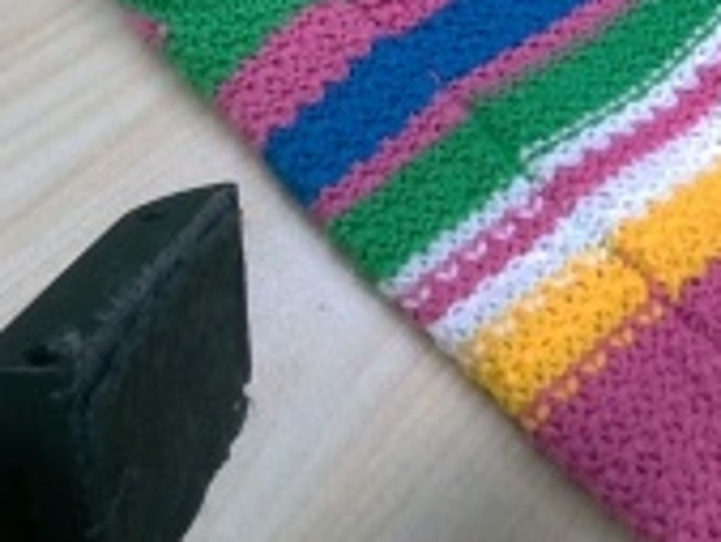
The point at (185, 407) appears at a camera distance of 86 mm.
The depth of the point at (155, 522) is 81 mm.
Looking through the camera, the point at (130, 458) is about 76 mm away.
The z-distance from the camera to the point at (428, 458) is 145 mm.
The camera's distance to the point at (104, 322) comes out to 73 mm.
The distance separating the point at (155, 522) and the point at (198, 160) is roughly 96 mm.
The distance between the lens and the point at (625, 130) is 157 mm.
